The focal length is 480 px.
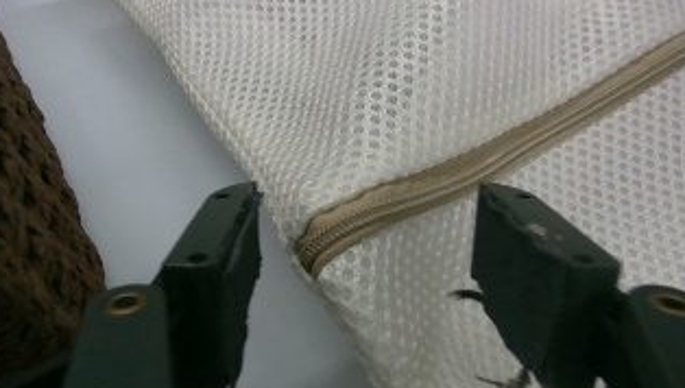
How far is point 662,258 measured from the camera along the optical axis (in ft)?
0.52

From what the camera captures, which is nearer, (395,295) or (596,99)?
(395,295)

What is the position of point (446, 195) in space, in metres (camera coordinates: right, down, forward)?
(0.034, 0.000, 0.155)

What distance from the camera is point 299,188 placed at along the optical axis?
148 mm

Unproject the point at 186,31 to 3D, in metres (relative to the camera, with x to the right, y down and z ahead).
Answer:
(-0.067, -0.070, 0.201)

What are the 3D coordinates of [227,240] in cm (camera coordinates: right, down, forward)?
(-1.9, 0.8, 8.0)

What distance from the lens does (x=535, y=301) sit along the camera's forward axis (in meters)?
0.08

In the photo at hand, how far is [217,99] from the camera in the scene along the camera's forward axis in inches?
7.30

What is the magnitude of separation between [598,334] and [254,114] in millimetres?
137

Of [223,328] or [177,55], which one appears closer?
[223,328]

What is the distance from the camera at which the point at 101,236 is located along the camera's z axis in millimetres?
176

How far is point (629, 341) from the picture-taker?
66 mm

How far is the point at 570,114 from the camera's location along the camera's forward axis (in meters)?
0.18

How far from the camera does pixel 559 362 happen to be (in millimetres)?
75

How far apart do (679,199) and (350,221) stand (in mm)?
125

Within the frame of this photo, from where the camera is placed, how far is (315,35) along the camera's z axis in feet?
0.60

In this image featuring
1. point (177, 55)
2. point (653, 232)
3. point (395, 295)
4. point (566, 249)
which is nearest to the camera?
point (566, 249)

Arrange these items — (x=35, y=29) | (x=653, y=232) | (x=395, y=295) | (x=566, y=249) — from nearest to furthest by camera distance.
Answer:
1. (x=566, y=249)
2. (x=395, y=295)
3. (x=653, y=232)
4. (x=35, y=29)

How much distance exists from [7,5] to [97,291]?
0.25 metres

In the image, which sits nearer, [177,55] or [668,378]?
[668,378]

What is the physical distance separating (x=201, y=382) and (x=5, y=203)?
0.198ft

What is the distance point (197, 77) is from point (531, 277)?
0.16 m

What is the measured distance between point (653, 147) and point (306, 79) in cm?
13.4
